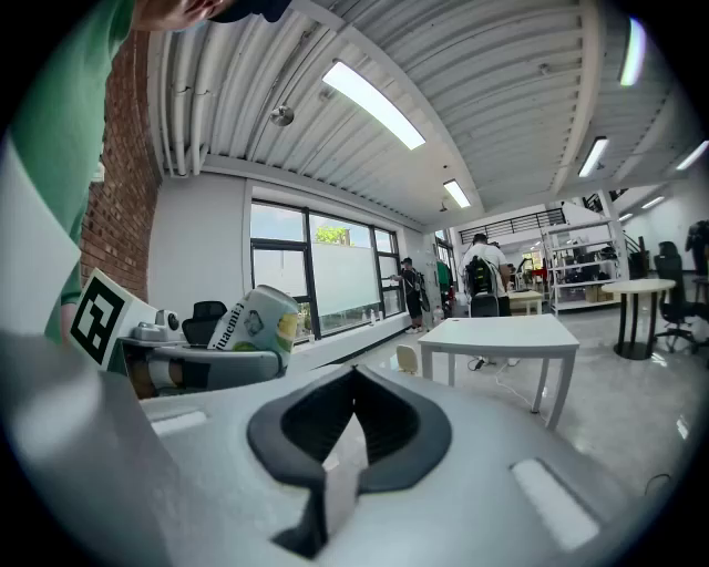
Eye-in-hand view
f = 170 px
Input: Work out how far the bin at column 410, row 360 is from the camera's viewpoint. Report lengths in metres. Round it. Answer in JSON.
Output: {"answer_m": 1.2}
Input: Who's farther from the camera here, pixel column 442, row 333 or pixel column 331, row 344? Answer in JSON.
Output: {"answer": "pixel column 331, row 344"}
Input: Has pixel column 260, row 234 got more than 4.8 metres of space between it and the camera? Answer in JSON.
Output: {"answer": false}
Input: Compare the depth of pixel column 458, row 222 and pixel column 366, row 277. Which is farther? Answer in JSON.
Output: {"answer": "pixel column 458, row 222"}
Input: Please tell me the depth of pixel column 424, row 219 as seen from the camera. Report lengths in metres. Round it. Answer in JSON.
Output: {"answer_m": 4.5}
